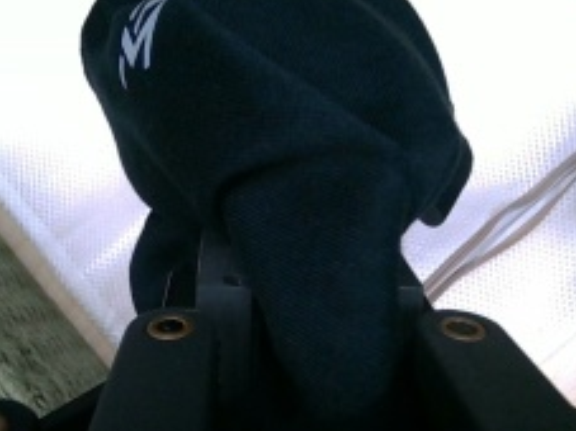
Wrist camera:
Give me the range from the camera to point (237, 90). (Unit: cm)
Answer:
8.5 cm
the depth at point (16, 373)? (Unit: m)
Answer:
0.247 m
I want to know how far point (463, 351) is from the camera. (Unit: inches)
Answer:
3.0 in
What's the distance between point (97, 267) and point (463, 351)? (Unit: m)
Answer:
0.314 m
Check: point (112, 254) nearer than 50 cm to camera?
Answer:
yes
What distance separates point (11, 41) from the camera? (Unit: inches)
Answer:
14.5 in
